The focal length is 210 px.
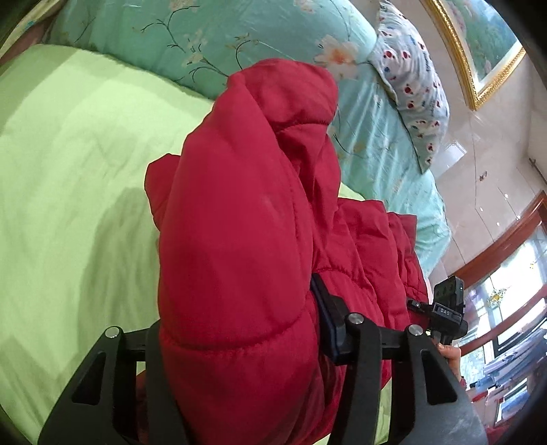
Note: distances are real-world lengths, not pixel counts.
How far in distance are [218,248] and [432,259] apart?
1.323 metres

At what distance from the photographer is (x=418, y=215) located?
2.616 ft

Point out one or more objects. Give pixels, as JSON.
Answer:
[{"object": "teal floral quilt", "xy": [212, 38]}, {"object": "green sheet", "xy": [68, 164]}, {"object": "red jacket", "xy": [246, 219]}]

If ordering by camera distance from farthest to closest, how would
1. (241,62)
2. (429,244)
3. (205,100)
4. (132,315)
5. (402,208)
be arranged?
(429,244) → (402,208) → (205,100) → (241,62) → (132,315)

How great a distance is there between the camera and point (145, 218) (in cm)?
20.0

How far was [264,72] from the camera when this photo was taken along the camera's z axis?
0.358 ft

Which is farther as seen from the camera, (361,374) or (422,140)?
(422,140)

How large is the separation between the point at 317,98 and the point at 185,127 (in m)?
0.231

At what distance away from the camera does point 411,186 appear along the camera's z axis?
0.689 m

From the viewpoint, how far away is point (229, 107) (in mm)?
87

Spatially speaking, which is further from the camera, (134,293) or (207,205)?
(134,293)

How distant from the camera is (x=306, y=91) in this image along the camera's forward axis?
0.383ft

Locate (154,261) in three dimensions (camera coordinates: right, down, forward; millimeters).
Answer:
(-109, 36, 188)

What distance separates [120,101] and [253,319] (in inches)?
12.90

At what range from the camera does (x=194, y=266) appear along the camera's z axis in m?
0.062

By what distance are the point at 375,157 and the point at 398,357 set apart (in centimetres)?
59.2

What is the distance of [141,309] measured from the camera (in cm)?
15.6

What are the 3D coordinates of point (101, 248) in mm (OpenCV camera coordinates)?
(-151, 23, 152)
